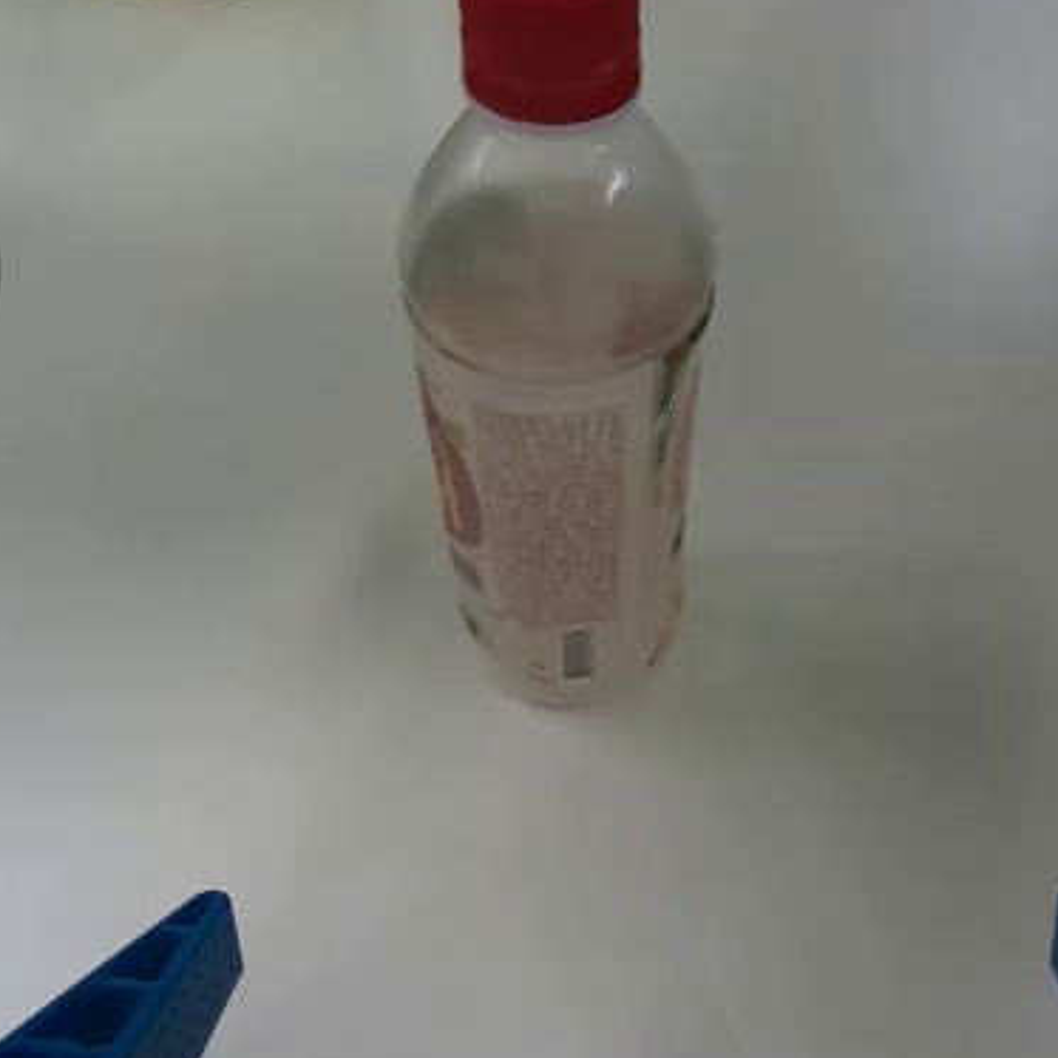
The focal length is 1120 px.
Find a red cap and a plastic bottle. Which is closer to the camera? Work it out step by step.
Red cap: at (543, 15), depth ≈ 17.6 cm
Plastic bottle: at (557, 287), depth ≈ 21.2 cm
Comparison: 17.6 < 21.2
Answer: red cap
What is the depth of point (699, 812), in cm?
32.9
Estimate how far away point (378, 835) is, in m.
0.320
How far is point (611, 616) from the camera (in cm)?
30.4
